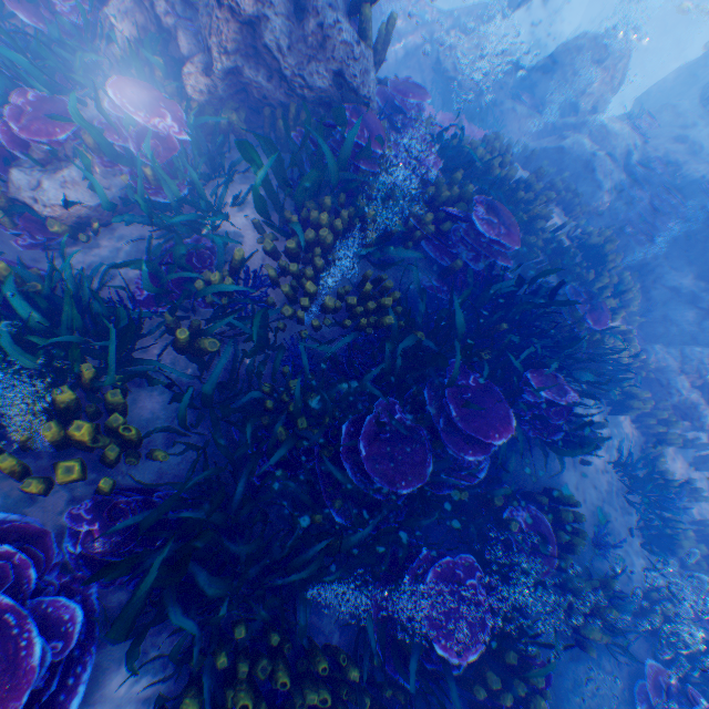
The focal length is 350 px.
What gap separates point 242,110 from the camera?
18.3ft

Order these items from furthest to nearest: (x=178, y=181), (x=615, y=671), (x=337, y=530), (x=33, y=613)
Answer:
(x=615, y=671)
(x=178, y=181)
(x=337, y=530)
(x=33, y=613)

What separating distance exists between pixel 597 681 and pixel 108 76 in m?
11.3

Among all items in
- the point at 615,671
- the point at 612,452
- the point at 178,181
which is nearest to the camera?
the point at 178,181

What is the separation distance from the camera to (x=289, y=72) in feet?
16.0

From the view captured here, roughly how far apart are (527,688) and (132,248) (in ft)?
24.4

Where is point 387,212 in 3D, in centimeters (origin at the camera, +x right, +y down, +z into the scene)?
(48, -211, 525)

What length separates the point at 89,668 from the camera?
3018 mm

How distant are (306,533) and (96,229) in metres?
4.71

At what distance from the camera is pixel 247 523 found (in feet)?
13.0

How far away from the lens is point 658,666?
5.52 meters

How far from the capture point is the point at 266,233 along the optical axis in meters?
4.96

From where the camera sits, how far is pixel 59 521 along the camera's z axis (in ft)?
11.0

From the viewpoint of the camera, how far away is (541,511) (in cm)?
546

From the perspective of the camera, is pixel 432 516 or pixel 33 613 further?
pixel 432 516

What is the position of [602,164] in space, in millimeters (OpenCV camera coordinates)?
(7159, -5493, 10250)

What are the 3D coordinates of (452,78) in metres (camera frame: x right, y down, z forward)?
(3.26, -9.19, 11.78)

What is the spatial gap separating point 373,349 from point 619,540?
5.81m

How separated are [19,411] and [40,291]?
1.49 m

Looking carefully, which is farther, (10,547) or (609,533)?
(609,533)

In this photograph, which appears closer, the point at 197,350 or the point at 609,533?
the point at 197,350

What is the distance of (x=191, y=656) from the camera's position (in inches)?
131

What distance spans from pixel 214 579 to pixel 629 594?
7354 millimetres
